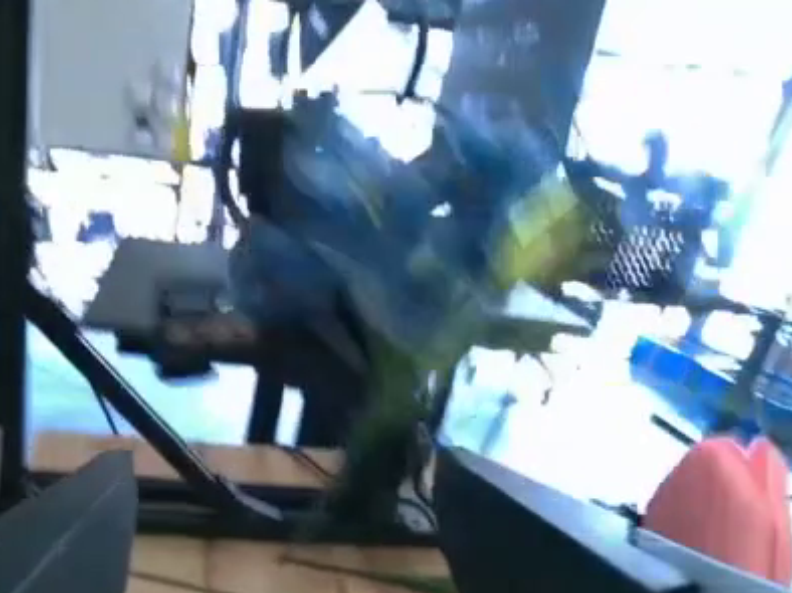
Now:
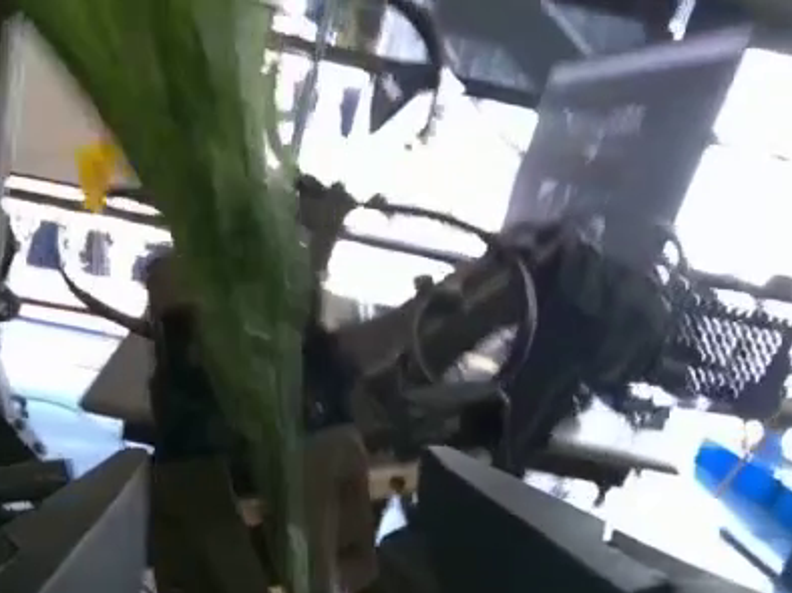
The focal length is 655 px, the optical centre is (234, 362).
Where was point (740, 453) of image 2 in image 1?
[669, 346]
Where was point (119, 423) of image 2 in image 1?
[114, 337]
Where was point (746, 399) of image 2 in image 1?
[661, 287]
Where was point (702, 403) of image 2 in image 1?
[623, 294]
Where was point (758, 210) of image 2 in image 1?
[668, 115]
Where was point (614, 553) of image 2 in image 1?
on the gripper
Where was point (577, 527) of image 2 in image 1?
on the gripper
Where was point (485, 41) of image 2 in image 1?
out of view
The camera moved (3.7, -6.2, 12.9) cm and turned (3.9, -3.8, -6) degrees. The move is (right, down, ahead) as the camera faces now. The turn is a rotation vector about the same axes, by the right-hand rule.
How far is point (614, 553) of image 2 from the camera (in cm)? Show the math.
Match in image 1: it moves with the camera, so can't triangulate
Depth ≈ 6.8 cm
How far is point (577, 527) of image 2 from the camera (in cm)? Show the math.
Match in image 1: it moves with the camera, so can't triangulate
Depth ≈ 7.5 cm
